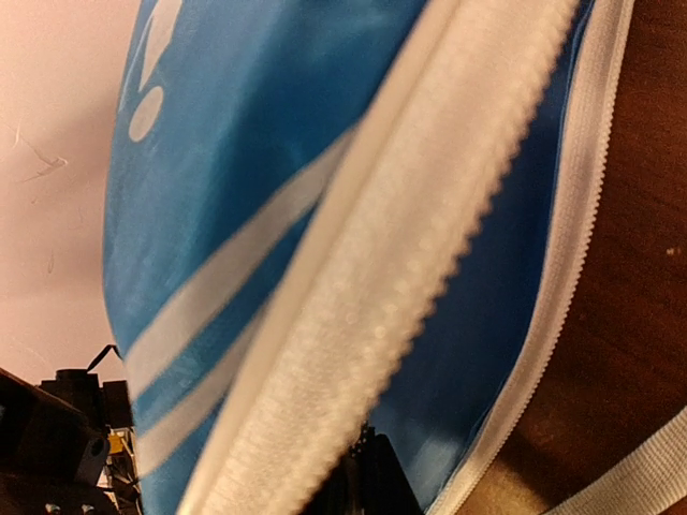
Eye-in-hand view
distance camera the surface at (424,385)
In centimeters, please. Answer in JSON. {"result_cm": 11.0}
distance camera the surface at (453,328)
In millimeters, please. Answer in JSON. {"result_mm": 104}
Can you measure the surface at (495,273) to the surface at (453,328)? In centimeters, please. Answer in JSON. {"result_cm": 2.1}
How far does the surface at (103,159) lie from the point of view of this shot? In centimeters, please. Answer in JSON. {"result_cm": 44.0}
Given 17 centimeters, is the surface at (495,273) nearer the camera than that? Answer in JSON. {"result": true}
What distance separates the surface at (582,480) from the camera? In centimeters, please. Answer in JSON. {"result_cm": 7.3}
